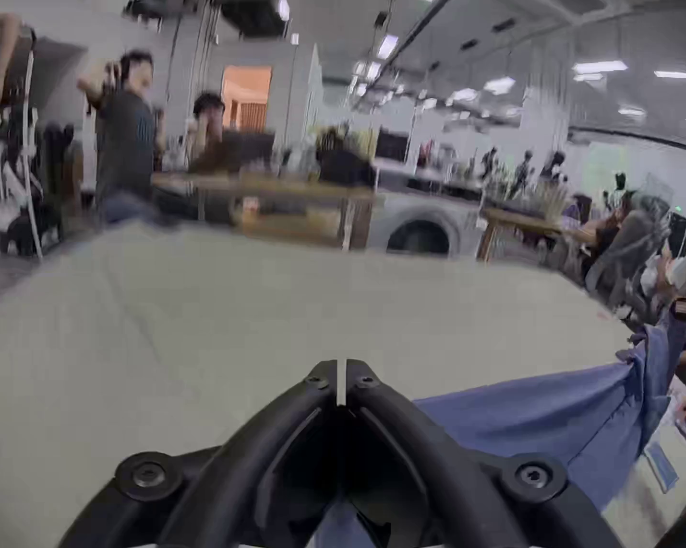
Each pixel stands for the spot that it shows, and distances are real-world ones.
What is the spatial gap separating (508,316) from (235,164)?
1370 mm

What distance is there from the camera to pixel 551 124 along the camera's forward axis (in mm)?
4529

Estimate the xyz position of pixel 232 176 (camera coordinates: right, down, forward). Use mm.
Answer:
(-520, -447, 1150)

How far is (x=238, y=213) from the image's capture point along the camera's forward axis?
1.689 m

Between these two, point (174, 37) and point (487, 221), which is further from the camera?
point (174, 37)

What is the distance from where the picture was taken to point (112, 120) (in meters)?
0.848

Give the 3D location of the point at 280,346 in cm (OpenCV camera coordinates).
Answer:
(-12.2, 14.4, 52.0)

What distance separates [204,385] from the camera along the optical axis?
0.394 m

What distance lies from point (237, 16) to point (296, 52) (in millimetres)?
1596

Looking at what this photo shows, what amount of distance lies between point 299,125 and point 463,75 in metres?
5.680

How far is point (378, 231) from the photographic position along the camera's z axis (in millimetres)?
1337

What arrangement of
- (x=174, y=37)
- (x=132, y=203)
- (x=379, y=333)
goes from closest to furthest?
(x=379, y=333) → (x=132, y=203) → (x=174, y=37)

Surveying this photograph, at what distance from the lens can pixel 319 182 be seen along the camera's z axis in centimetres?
124.2

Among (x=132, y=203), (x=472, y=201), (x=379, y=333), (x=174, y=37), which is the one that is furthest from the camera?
(x=174, y=37)

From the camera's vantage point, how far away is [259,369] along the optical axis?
0.455 metres

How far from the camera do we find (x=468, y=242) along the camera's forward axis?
139.7cm

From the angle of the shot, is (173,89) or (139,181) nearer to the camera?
(139,181)

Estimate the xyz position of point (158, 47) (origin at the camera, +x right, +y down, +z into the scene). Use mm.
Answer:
(-3708, -4383, 3258)

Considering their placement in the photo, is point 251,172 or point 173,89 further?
point 173,89

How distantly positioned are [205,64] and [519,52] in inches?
299.06

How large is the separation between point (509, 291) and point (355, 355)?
694mm

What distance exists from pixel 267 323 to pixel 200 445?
0.304m

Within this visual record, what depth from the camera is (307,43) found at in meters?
4.408
